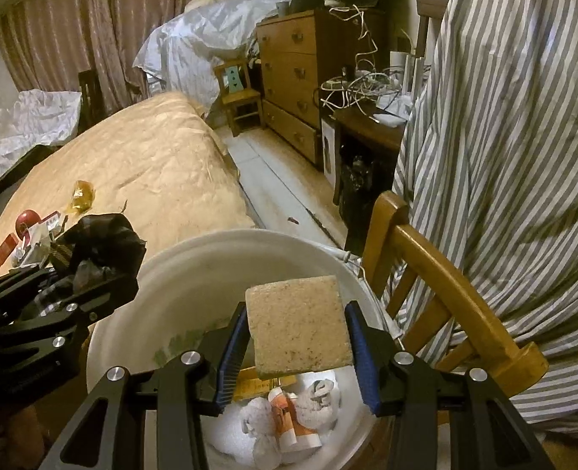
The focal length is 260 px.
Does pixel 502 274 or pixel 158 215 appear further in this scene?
pixel 502 274

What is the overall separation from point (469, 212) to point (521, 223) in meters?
0.114

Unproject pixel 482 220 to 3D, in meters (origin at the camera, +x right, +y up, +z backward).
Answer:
(0.376, 0.031, -0.404)

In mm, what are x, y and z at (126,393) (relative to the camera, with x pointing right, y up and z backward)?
(-48, -45, -54)

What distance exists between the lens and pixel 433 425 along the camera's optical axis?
0.139 feet

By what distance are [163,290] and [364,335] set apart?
0.723 feet

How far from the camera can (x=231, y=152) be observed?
5.315ft

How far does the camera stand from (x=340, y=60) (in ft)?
2.928

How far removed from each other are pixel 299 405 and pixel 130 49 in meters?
2.803

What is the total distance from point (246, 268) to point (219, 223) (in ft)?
0.269

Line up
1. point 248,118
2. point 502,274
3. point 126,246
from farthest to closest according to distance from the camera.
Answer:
1. point 248,118
2. point 502,274
3. point 126,246

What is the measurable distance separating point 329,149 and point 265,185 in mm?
373

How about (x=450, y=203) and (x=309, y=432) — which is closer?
(x=309, y=432)

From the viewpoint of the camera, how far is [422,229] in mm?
532

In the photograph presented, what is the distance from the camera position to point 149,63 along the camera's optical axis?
5.268ft

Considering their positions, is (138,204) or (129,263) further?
(138,204)

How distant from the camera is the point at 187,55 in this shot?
1.464 m

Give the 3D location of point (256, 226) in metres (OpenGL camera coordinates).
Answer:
(-0.044, 0.012, -0.354)

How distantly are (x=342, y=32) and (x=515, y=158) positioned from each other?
2.859 ft

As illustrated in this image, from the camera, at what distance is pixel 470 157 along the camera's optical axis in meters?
0.392

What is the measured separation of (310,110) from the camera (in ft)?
3.743

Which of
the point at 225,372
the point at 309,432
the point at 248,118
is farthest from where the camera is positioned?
the point at 248,118

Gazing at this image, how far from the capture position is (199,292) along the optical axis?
272 millimetres
